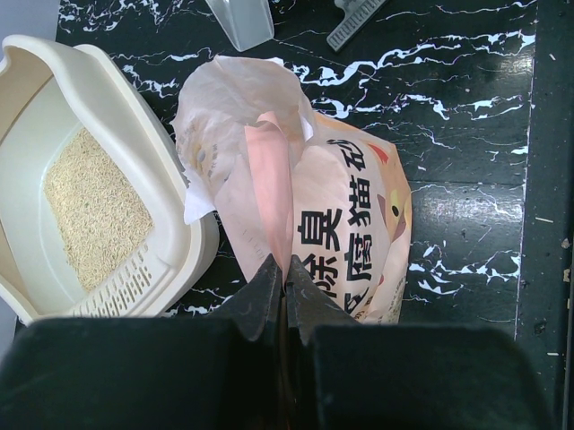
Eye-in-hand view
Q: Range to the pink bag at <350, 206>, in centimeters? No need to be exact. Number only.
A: 19
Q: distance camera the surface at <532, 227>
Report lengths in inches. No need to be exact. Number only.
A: 12
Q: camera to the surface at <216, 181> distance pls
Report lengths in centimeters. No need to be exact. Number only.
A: 18
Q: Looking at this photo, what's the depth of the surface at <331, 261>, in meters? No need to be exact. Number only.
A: 0.18
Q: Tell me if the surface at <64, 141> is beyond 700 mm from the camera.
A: No.
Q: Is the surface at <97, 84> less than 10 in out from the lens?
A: No.
